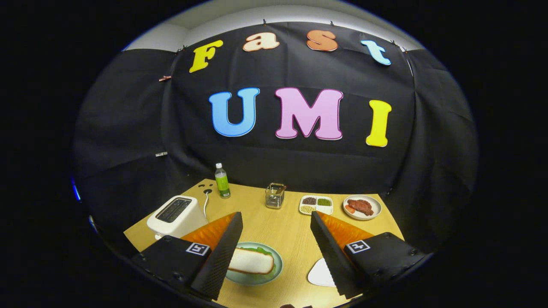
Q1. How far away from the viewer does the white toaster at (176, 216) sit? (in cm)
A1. Approx. 29.2 cm

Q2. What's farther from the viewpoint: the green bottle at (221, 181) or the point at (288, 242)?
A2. The green bottle at (221, 181)

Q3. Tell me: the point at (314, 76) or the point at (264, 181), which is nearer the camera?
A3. The point at (314, 76)

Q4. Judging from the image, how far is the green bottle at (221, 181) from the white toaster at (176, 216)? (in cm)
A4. Approx. 35.6 cm

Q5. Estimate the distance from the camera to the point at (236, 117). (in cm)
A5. Approx. 73.0 cm

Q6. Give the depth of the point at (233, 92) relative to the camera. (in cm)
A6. Approx. 68.6 cm

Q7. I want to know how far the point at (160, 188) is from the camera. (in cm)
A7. Approx. 76.1 cm

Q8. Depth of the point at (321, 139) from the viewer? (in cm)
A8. Approx. 67.7 cm

